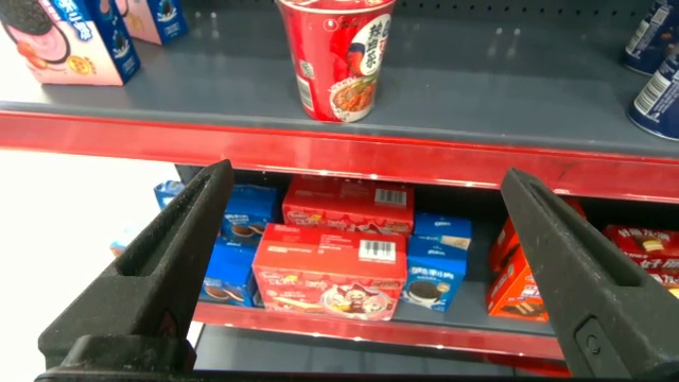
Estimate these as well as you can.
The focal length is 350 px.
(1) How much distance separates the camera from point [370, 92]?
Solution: ~32.0 cm
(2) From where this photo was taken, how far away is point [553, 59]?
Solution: ~42.0 cm
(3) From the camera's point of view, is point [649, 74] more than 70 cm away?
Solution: no
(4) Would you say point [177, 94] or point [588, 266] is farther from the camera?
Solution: point [177, 94]
